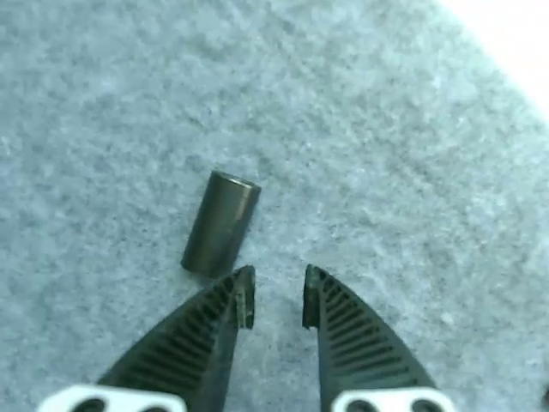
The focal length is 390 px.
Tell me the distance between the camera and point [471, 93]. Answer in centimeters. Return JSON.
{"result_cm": 13.0}
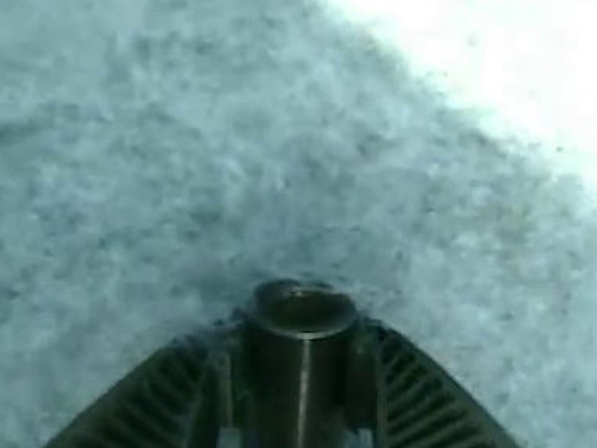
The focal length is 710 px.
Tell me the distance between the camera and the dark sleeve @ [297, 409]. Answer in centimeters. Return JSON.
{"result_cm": 11.2}
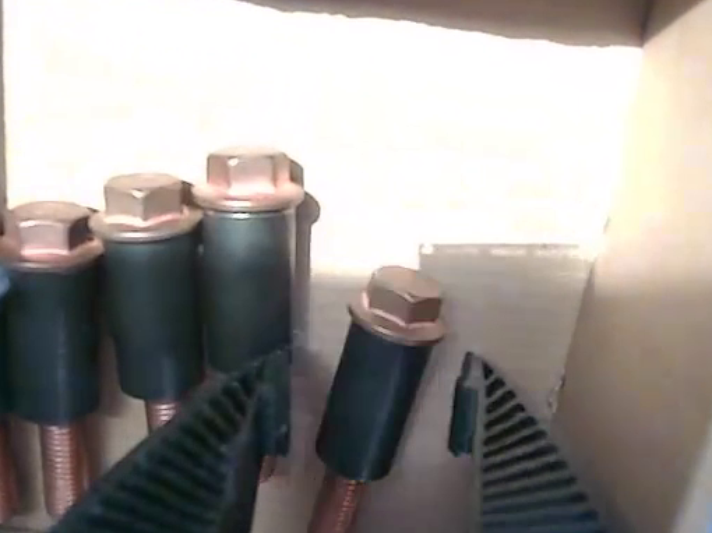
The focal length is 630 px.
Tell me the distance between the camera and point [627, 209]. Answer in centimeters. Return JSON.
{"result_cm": 12.6}
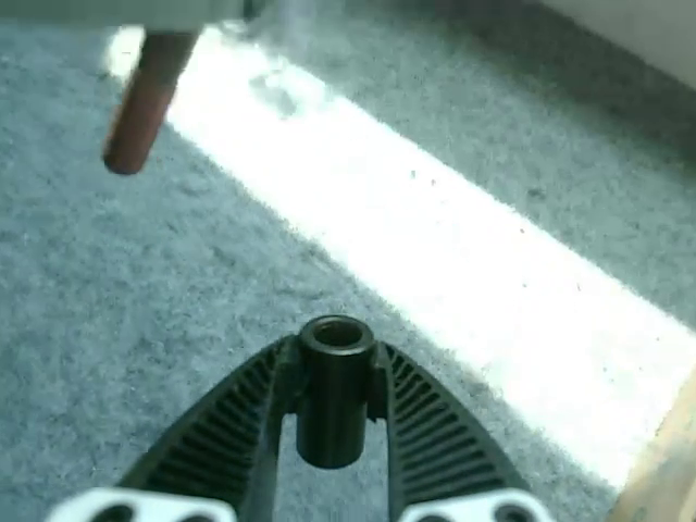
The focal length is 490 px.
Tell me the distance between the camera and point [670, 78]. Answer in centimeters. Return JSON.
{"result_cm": 36.7}
